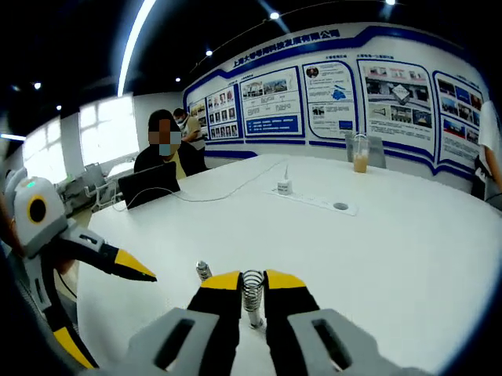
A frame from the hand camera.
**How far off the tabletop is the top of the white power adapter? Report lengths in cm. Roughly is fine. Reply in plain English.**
The top of the white power adapter is 4 cm above the tabletop.

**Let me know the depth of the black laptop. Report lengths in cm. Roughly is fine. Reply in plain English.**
From the viewpoint of this photo, the black laptop is 48 cm away.

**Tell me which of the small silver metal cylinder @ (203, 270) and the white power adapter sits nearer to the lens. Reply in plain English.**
Of the small silver metal cylinder @ (203, 270) and the white power adapter, the camera is closer to the small silver metal cylinder.

